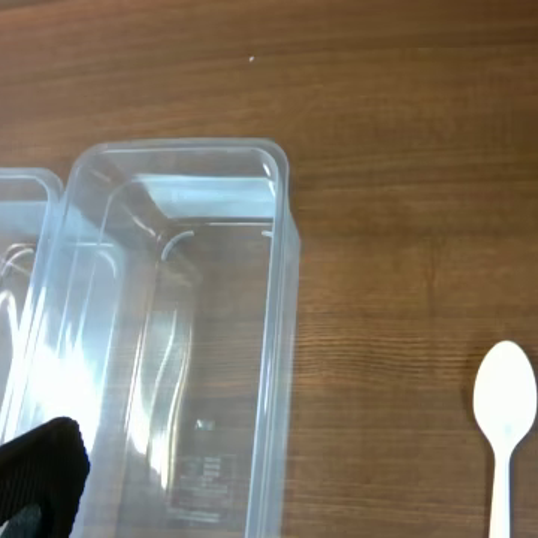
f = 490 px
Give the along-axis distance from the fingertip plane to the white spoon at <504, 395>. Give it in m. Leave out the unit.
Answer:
0.165
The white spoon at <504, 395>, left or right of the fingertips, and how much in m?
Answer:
0.112 right
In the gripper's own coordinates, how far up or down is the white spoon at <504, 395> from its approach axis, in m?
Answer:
0.122 down
